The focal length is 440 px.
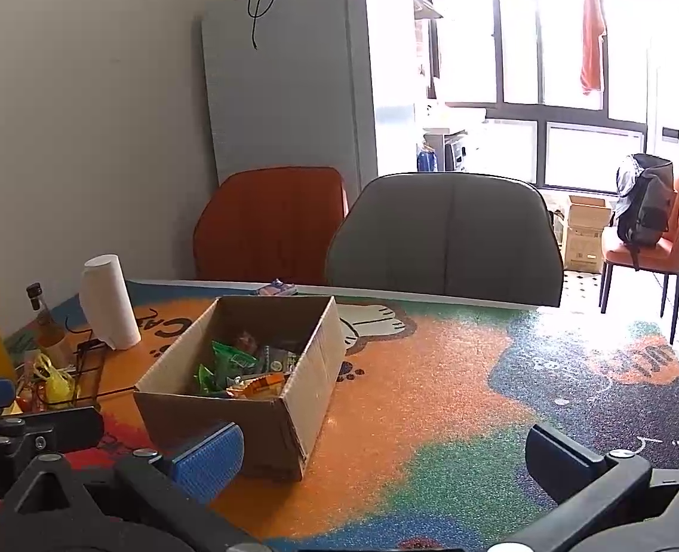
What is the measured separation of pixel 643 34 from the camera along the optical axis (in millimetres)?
2286

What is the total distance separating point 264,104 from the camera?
1203mm

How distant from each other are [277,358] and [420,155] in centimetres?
138.9

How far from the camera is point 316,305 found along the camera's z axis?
1.713 ft

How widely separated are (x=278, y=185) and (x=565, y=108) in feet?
8.498

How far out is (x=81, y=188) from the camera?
0.938 m

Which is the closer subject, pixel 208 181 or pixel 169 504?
pixel 169 504

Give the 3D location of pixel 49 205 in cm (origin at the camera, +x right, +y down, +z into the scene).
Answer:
(-66.9, -17.7, 85.9)

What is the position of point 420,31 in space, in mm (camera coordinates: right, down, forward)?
(546, -1805, 2875)

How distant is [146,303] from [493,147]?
2.975 m

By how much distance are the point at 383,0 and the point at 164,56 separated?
0.638 metres

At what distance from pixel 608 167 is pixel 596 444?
124.41 inches

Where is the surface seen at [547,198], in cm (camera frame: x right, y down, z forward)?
(152.8, -60.5, 302.5)

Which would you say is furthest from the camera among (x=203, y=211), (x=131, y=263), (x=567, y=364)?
(x=203, y=211)

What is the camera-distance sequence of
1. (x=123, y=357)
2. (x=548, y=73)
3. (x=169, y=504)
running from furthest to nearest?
(x=548, y=73), (x=123, y=357), (x=169, y=504)

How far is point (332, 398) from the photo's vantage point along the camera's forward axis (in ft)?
1.649

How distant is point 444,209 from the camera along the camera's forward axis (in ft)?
2.948

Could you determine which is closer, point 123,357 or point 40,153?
point 123,357

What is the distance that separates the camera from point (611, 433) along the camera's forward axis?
382mm

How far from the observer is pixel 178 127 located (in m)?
1.209

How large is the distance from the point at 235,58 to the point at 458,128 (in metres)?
1.305

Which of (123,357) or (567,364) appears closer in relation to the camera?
(567,364)

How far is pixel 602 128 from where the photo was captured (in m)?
2.715
